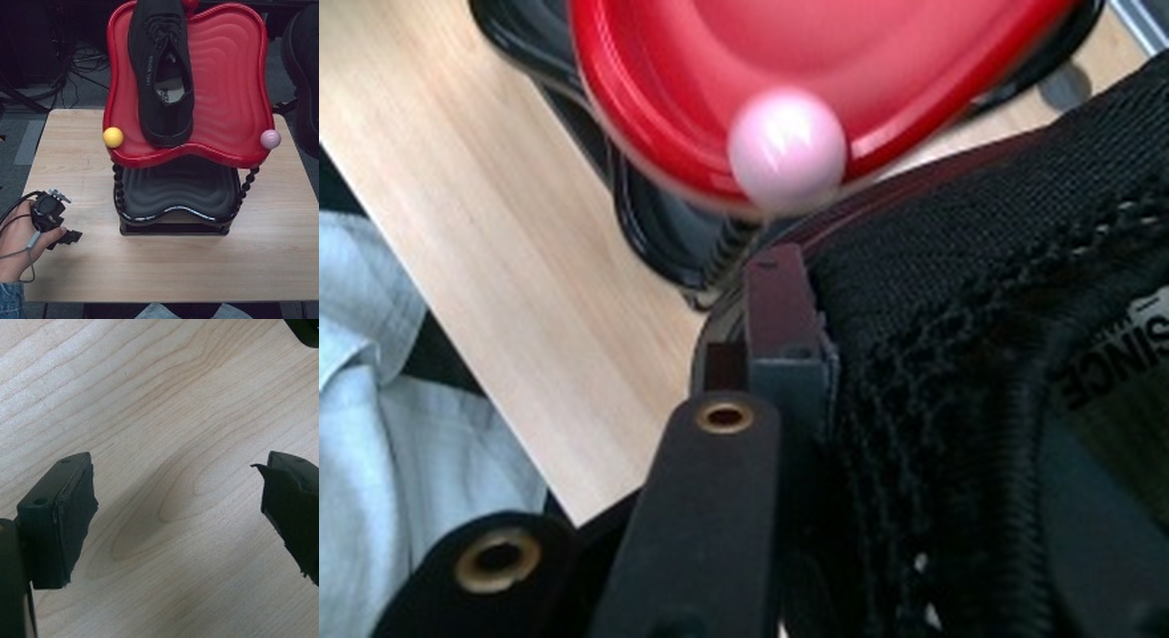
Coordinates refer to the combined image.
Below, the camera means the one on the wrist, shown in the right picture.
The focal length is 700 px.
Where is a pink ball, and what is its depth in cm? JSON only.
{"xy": [789, 148], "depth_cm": 18.9}
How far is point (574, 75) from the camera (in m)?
0.415
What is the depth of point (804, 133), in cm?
19.0
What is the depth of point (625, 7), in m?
0.217
